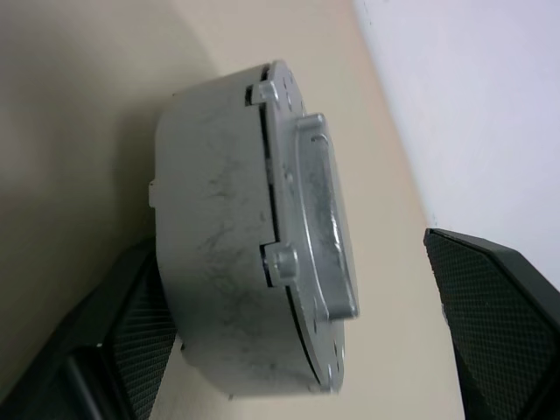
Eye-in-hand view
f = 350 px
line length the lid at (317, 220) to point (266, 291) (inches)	1
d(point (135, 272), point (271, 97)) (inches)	2
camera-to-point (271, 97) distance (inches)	3
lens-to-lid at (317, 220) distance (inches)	3
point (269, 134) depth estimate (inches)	3
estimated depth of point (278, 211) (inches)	3
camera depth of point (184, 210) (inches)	3
